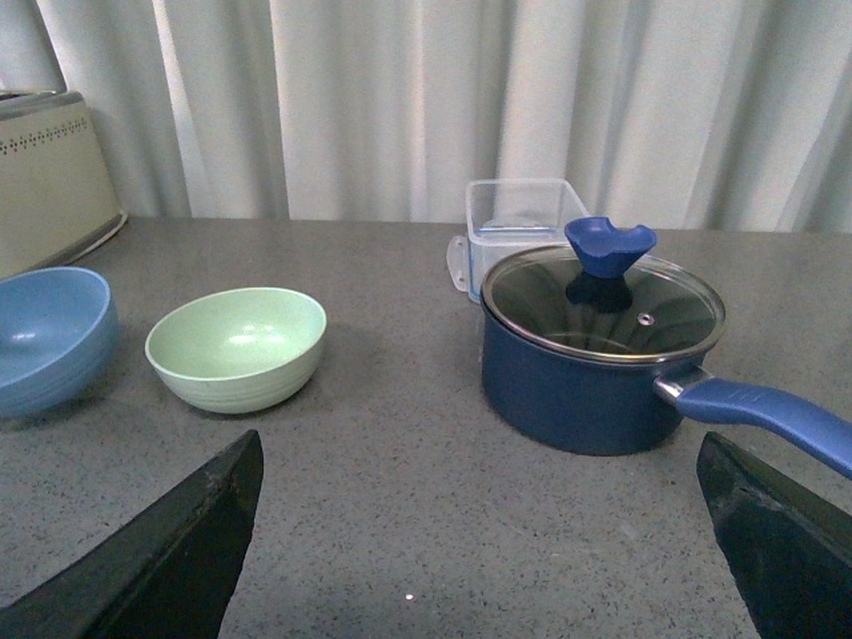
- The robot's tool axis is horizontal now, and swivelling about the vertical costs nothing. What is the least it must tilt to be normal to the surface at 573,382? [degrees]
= 6
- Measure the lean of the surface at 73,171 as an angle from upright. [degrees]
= 1
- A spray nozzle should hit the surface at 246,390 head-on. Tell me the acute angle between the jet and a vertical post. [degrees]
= 75
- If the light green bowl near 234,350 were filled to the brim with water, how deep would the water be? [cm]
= 5.3
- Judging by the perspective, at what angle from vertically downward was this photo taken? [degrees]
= 60
